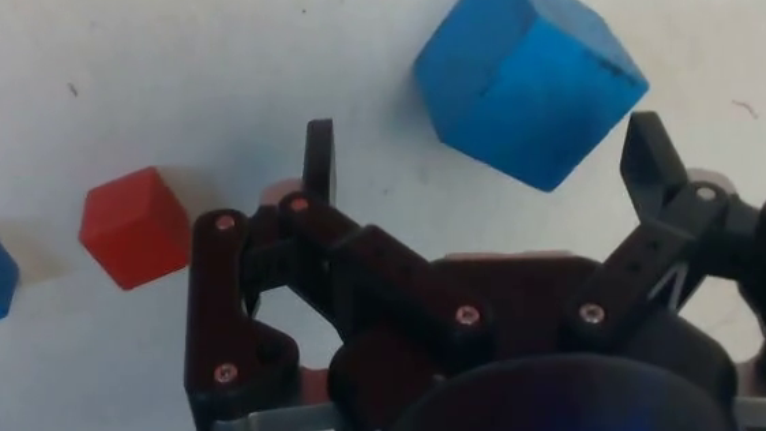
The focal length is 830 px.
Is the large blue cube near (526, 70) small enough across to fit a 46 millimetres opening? No
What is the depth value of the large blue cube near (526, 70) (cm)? 24 centimetres
